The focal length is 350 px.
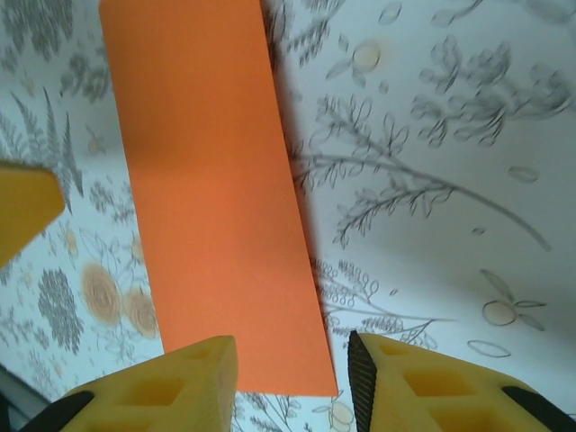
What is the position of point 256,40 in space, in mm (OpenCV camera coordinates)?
(-12, -64, 129)

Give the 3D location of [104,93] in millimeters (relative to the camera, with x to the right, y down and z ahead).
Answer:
(-99, -65, 185)

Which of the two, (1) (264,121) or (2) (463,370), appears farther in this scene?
(1) (264,121)

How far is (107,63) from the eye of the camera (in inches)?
7.09

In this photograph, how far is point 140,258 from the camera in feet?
0.626

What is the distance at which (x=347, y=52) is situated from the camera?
0.381ft

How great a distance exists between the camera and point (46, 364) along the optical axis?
27.6cm

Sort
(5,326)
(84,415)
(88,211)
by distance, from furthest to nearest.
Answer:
(5,326) → (88,211) → (84,415)

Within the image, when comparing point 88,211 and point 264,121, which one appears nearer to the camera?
point 264,121

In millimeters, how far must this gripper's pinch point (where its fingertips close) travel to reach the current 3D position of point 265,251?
55

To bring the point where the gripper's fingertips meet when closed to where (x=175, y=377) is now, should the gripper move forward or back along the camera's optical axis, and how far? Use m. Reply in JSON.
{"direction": "back", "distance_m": 0.025}

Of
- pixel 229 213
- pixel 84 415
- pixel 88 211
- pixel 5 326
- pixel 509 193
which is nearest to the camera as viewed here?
pixel 84 415

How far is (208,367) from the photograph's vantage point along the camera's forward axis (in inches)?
2.79

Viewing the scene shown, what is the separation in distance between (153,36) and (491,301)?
17.3 cm

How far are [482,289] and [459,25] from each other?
78 millimetres

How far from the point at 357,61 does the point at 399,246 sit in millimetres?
63

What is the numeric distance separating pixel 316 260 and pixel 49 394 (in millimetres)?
283

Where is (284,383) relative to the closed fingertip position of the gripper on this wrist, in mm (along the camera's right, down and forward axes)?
(-4, 37, 58)

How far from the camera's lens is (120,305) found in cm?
20.9

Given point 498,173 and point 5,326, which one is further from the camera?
point 5,326

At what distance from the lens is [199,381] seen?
6.6cm

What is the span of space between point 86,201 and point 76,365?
0.419 ft

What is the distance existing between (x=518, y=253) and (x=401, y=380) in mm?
60

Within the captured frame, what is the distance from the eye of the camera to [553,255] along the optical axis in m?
0.096

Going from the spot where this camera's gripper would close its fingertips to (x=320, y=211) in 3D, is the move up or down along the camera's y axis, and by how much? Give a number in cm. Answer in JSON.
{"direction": "up", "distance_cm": 3.7}

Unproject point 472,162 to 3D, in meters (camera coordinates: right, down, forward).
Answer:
(0.054, -0.016, 0.103)

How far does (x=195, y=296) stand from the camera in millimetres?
167
